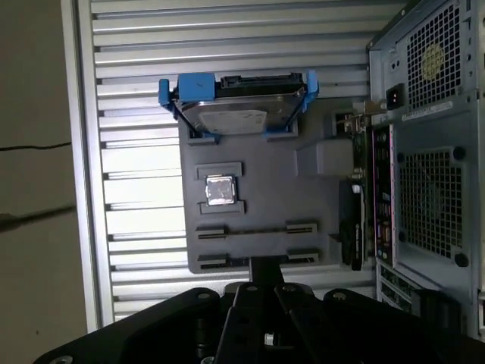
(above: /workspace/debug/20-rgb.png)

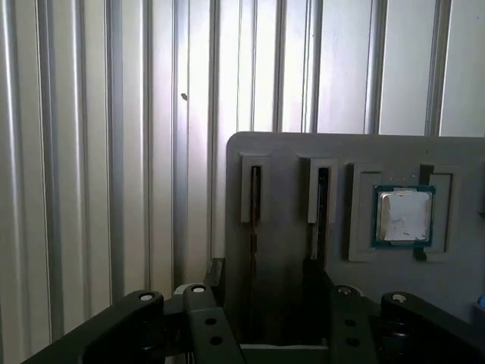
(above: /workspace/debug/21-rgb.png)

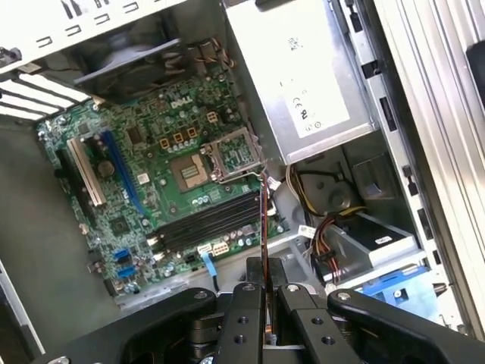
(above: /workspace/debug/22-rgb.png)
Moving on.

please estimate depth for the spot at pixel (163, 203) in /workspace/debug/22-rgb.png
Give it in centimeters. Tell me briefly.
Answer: Estimated at 38.1 cm.
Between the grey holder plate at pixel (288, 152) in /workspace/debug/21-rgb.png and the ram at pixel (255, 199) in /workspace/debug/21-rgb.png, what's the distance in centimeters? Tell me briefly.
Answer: Best guess: 3.6 cm.
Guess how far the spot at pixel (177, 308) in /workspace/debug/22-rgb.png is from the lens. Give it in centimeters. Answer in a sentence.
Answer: That's 10.0 cm.
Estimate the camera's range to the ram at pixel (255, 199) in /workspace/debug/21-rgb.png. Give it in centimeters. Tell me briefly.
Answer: 16.7 cm, roughly.
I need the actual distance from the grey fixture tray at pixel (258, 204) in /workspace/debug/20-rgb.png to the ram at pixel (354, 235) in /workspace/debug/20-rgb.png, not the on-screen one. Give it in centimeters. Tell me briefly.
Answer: ~11.9 cm
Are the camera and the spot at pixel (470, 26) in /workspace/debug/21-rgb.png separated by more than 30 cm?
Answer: No.
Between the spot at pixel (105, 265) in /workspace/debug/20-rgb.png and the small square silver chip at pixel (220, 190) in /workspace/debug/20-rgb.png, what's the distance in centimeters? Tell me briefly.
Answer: Roughly 17.9 cm in a straight line.
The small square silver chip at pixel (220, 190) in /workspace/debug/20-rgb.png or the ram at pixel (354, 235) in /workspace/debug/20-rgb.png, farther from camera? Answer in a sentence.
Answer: The small square silver chip is further.
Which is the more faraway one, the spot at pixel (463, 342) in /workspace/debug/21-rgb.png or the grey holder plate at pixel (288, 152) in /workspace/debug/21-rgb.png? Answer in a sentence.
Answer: The grey holder plate at pixel (288, 152) in /workspace/debug/21-rgb.png is more distant.
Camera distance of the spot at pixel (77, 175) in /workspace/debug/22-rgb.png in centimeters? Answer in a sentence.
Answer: The depth is 37.0 cm.
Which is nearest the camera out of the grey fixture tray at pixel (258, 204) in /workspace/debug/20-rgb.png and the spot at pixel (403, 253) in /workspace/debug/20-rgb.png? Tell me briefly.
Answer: The spot at pixel (403, 253) in /workspace/debug/20-rgb.png, I think.
